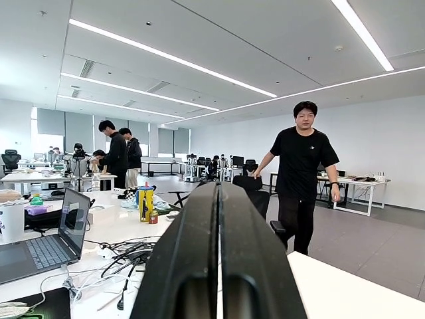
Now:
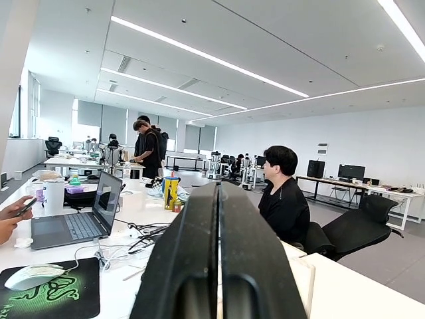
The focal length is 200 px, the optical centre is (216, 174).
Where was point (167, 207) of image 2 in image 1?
[143, 219]
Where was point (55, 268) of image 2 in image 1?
[18, 307]
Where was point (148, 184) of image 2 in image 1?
[121, 195]
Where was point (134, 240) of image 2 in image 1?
[108, 262]
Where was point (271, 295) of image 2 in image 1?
on the gripper
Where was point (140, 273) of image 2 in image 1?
[117, 299]
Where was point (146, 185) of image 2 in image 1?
[119, 197]
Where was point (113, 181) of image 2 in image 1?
[80, 197]
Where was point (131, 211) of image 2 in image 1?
[103, 228]
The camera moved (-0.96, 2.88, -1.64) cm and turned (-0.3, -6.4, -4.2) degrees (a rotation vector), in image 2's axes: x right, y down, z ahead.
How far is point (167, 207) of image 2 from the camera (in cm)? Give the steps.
In image 1: (143, 219)
Lens distortion: small
Corrected for the turn = (143, 219) rotated by (0.3, 6.4, 4.2) degrees = (165, 212)
Shift in y = 212 − 207 = 5 px, too small to triangulate
Depth by eye ≈ 125.3 cm
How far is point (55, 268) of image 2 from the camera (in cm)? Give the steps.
In image 1: (18, 307)
Lens distortion: too large to triangulate
Depth by eye ≈ 56.0 cm
